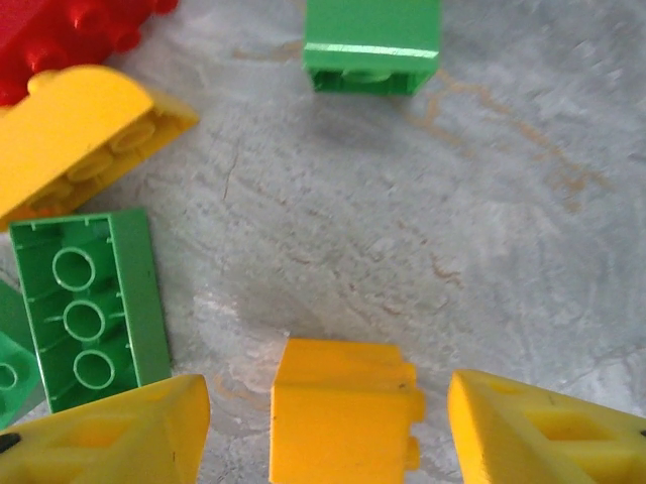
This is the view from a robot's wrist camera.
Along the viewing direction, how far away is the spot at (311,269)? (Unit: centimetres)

Estimated at 13.3 centimetres.

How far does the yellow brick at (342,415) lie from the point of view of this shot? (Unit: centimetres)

10.7 centimetres or so.

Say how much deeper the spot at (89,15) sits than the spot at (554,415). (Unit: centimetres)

About 2.9 centimetres further away.

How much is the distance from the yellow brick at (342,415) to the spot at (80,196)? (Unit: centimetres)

I get 10.6 centimetres.

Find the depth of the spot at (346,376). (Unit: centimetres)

Looks like 11.3 centimetres.

